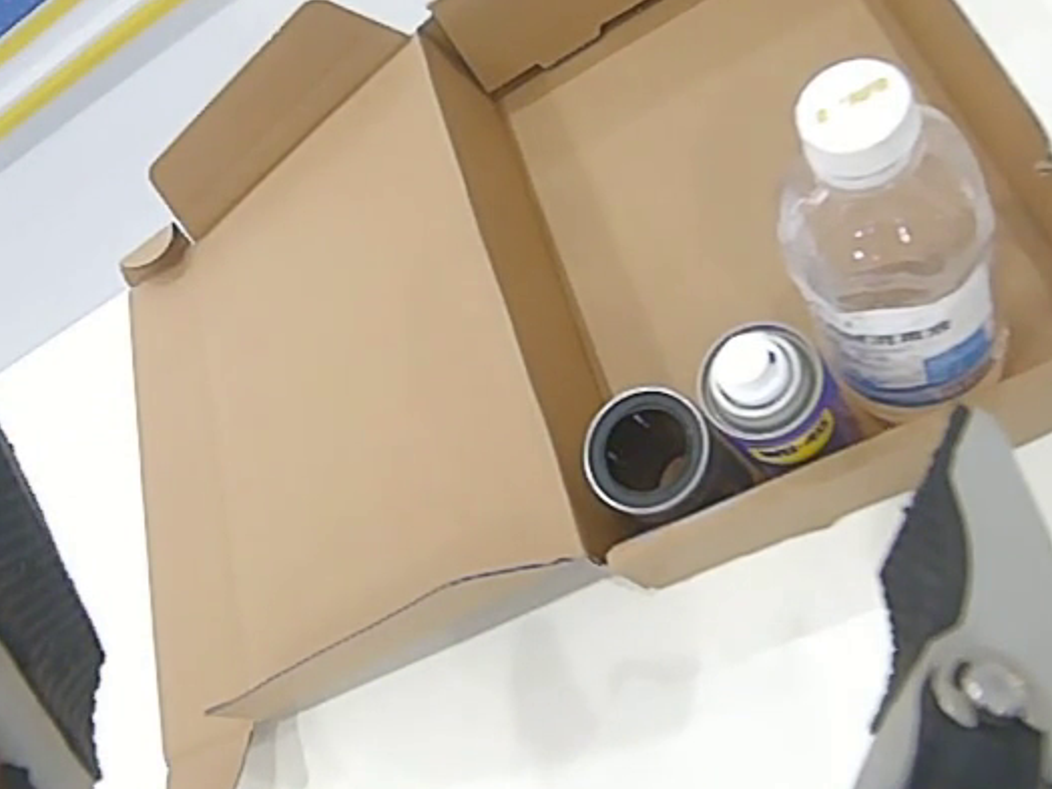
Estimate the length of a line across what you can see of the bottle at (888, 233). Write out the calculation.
True size ≈ 6.1 cm
Edges: (787, 272), (989, 195)
Size in pixels = sqrt((989 - 787)^2 + (272 - 195)^2) = 216 px
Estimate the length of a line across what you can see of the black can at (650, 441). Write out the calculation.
True size ≈ 5.2 cm
Edges: (625, 394), (688, 513)
Size in pixels = sqrt((688 - 625)^2 + (513 - 394)^2) = 135 px
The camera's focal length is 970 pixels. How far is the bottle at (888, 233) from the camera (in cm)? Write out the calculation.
Depth = focal length * true size / size in pixels = 970 * 6.1 / 216 = 27.4 cm
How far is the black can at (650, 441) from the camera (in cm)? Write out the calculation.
Depth = focal length * true size / size in pixels = 970 * 5.2 / 135 = 37.4 cm
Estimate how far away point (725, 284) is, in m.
0.455
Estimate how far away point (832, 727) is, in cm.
37.4
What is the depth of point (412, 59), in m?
0.517
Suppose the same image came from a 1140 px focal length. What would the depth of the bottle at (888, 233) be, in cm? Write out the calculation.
Depth = focal length * true size / size in pixels = 1140 * 6.1 / 216 = 32.2 cm
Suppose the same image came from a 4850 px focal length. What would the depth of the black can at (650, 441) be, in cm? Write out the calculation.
Depth = focal length * true size / size in pixels = 4850 * 5.2 / 135 = 186.8 cm
